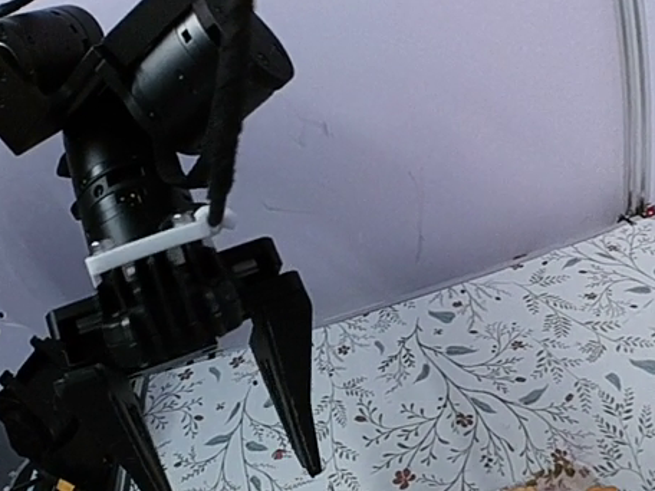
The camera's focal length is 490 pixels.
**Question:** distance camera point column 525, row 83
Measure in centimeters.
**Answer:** ~55.4 cm

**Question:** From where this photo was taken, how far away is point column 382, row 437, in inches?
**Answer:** ~15.7 in

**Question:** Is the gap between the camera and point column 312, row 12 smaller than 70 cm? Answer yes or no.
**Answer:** Yes

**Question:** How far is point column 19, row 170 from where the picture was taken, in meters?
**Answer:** ~0.494 m

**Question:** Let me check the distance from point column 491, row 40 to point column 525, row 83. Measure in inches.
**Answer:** ~2.8 in

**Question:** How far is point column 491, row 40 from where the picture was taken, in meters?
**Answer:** ~0.526 m

